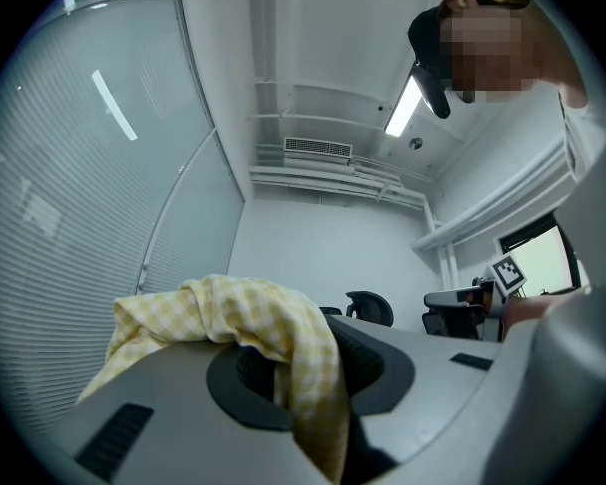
distance from camera to point <198, 127>, in metres? Number only. -> 0.83
Of the two, point <436, 266> and point <274, 275>, which is closest to the camera? -> point <274, 275>
Figure out whether point <244, 172> or point <255, 215> is nearer the camera. -> point <244, 172>
How far apart, point to point, are point <292, 170> and point <244, 172>, in metres? Number only. -> 0.65
What is the true 3D distance from point <198, 127> to point <255, 215>, in metres? Number only. -> 1.44
Not the pixel distance, the real one: how far is point <380, 166> from point <436, 266>, in metres? Number only. -> 2.01
